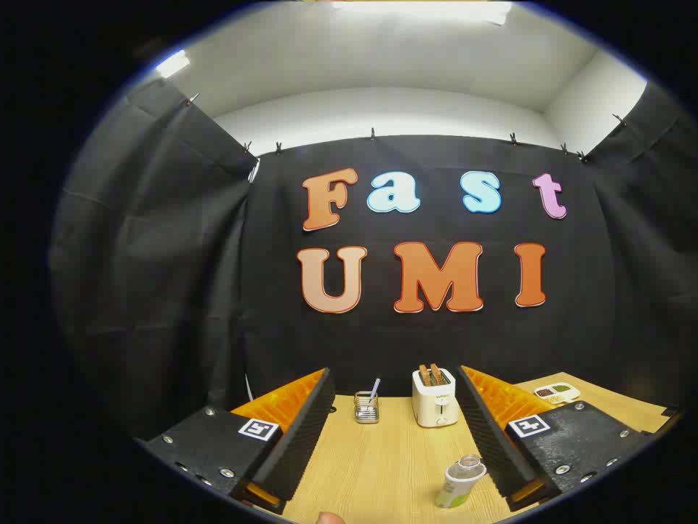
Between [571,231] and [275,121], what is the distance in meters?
1.98

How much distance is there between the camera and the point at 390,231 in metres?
0.92

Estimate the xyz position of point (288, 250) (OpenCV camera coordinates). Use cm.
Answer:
(-26.2, -5.6, 100.2)

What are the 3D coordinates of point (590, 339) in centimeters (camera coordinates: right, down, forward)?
(109.7, 41.4, 60.9)

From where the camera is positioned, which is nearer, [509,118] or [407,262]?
[407,262]

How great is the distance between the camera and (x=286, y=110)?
139.8 cm

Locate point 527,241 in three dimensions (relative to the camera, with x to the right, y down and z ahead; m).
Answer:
(0.735, -0.107, 0.791)

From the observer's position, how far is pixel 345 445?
42.1 cm

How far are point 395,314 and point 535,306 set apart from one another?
58.2 cm

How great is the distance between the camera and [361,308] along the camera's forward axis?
2.874ft

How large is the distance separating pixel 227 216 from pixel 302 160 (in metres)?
0.49

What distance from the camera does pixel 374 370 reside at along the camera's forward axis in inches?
31.93

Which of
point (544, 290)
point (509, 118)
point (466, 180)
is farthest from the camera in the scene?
point (509, 118)

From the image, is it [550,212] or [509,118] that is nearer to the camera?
[550,212]

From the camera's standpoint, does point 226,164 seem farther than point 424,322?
Yes

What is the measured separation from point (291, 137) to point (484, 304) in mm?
1498

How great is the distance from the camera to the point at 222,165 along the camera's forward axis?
946 mm

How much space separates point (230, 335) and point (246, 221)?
602 millimetres

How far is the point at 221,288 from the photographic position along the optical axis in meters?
0.89

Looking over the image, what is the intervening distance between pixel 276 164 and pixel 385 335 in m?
1.09

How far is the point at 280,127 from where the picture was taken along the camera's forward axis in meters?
1.35

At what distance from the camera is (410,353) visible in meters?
0.80

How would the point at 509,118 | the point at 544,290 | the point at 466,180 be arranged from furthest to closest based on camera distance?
the point at 509,118, the point at 466,180, the point at 544,290
